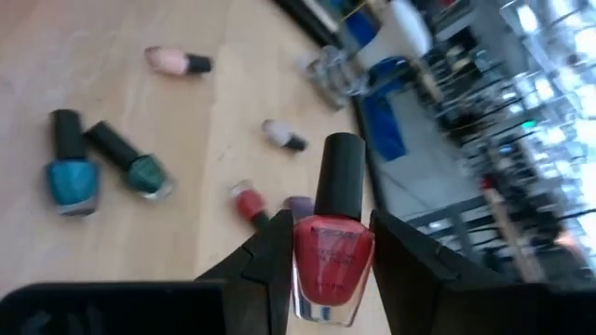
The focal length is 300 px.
Is the black cap near <340, 175> narrow enough for a 0.03 m grip?
Yes

Vertically in the image, from the black cap near <340, 175> to the red nail polish bottle: up or down?
Down

